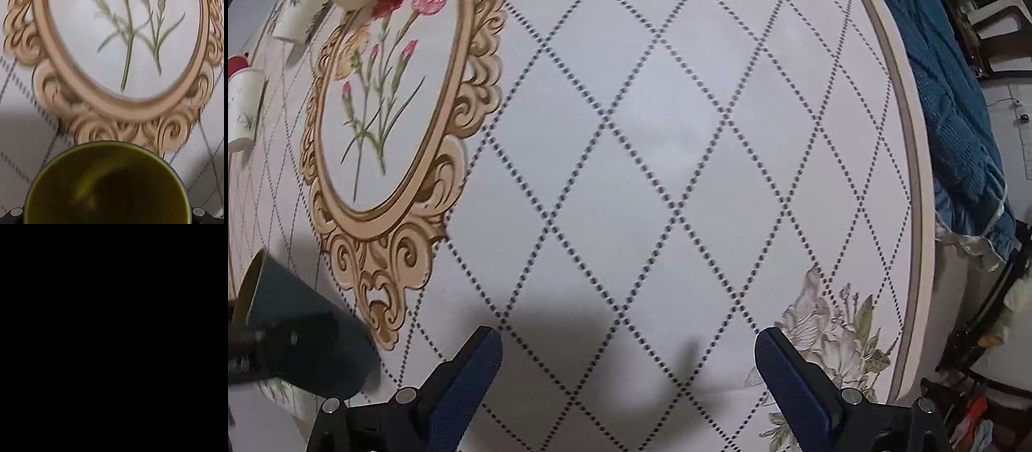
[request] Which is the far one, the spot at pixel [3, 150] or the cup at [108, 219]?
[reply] The spot at pixel [3, 150]
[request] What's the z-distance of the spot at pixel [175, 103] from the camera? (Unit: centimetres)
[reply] 16.4cm
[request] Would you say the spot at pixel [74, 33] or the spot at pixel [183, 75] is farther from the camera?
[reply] The spot at pixel [183, 75]
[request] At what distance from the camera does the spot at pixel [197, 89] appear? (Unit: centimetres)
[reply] 16.6cm
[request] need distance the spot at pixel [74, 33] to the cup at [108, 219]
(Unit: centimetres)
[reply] 15.0cm
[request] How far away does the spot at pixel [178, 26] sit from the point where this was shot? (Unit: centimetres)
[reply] 14.6cm
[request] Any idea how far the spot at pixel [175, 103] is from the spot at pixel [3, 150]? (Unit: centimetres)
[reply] 17.8cm
